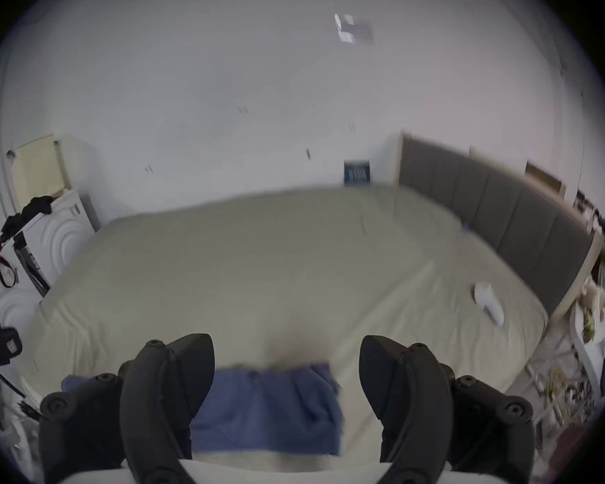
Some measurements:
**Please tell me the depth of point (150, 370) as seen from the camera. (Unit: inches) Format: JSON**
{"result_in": 1.9}

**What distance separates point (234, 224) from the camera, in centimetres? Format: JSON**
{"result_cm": 82.1}

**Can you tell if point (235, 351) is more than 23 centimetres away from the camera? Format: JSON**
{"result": true}

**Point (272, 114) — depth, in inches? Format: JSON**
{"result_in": 37.0}

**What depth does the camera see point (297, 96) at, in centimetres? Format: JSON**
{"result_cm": 90.6}

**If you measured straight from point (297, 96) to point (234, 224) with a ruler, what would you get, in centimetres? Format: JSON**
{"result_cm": 77.8}

